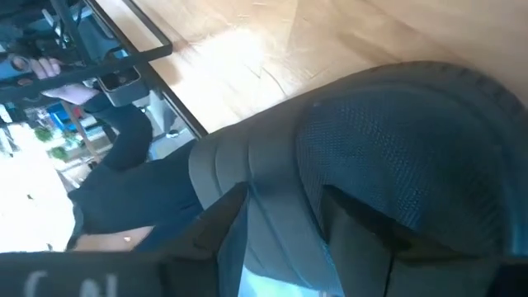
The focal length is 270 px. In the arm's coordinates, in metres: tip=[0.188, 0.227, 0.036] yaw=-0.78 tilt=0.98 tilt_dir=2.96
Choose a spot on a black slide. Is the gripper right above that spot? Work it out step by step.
Black slide: at (272, 172)
Spot straight below the gripper: (289, 193)
Offset right in the picture ≈ -0.010 m
Offset up in the picture ≈ 0.004 m
Picture right, in the arm's axes = (cos(yaw), sin(yaw)) = (cos(-0.78), sin(-0.78)) = (0.711, -0.703)
Picture up, in the arm's axes = (-sin(yaw), cos(yaw)) = (0.703, 0.711)
Move = offset right * picture right + offset up * picture up = -0.010 * (0.711, -0.703) + 0.004 * (0.703, 0.711) = (-0.004, 0.010) m
Target = tip + move = (0.188, 0.227) + (-0.004, 0.010) = (0.184, 0.237) m
Length of the move = sqrt((-0.004)^2 + 0.010^2) = 0.011 m
Lined up (within 0.02 m)? 0.011 < 0.02, so yes
